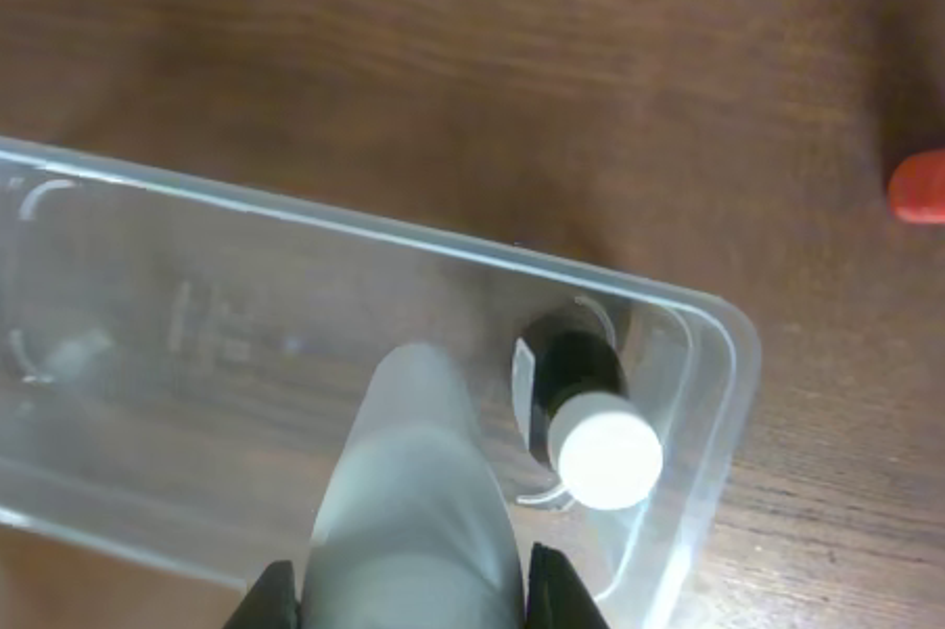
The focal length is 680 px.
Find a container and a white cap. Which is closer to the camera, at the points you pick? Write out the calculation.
Container: pixel (95, 331), depth ≈ 33.2 cm
White cap: pixel (605, 450), depth ≈ 19.3 cm
Compare the depths: 19.3 < 33.2
Closer to the camera: white cap
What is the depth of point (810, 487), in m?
0.300
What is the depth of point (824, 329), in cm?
28.6
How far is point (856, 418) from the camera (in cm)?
29.2
